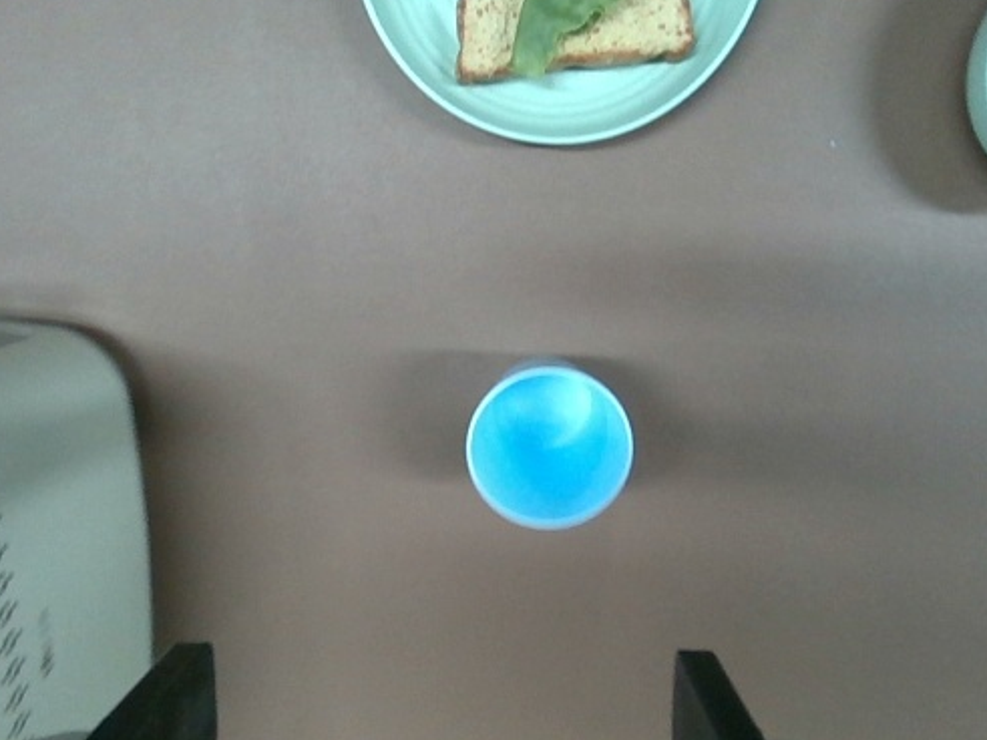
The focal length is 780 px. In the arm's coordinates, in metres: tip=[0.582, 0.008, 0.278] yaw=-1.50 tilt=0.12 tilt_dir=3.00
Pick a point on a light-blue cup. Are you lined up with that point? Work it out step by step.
Light-blue cup: at (549, 437)
Going straight down, the gripper lands at: (485, 426)
Error right in the image ~ 0.034 m
Error up in the image ~ -0.018 m
Image right, in the arm's axes = (cos(yaw), sin(yaw)) = (cos(-1.50), sin(-1.50)) = (0.071, -0.997)
Image up, in the arm's axes = (-sin(yaw), cos(yaw)) = (0.997, 0.071)
Move = error right * image right + error up * image up = 0.034 * (0.071, -0.997) + (-0.018) * (0.997, 0.071) = (-0.016, -0.035) m
Goal = tip + move = (0.582, 0.008) + (-0.016, -0.035) = (0.566, -0.027) m
Distance to move = sqrt((-0.016)**2 + (-0.035)**2) = 0.038 m
Lined up (within 0.02 m)? 0.038 >= 0.02, so no
